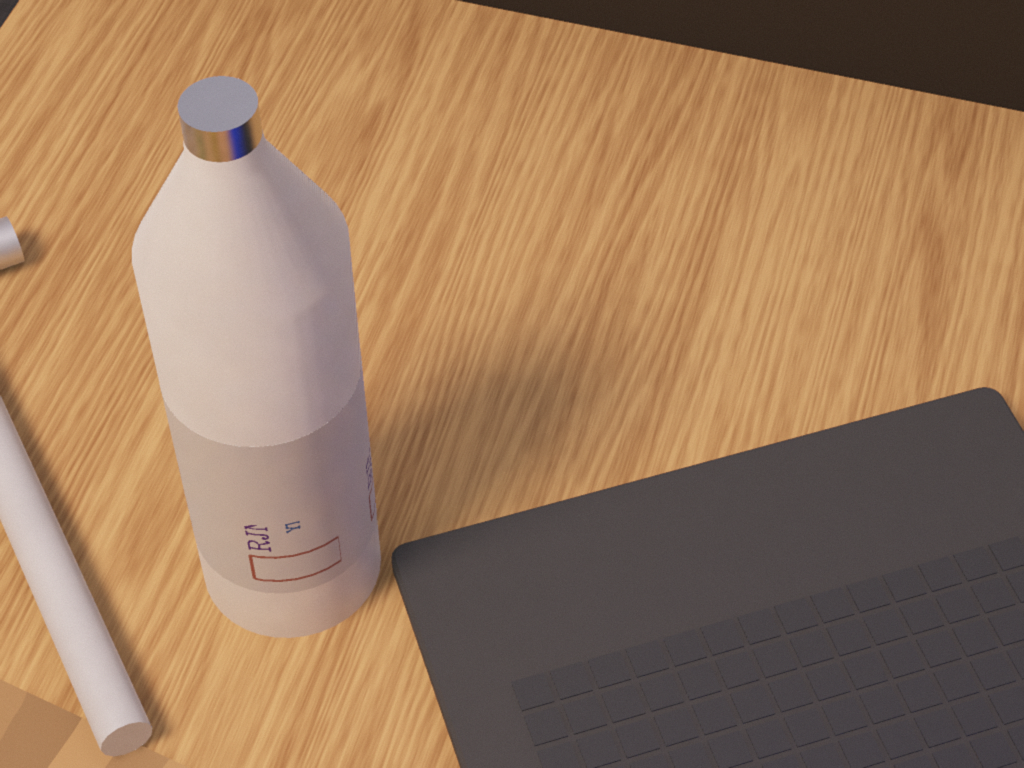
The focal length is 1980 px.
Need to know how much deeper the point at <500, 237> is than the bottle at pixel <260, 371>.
My estimate is 32.2 cm.
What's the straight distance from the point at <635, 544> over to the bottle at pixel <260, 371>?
About 25.6 cm.
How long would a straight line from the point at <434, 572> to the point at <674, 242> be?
That's roughly 26.3 cm.
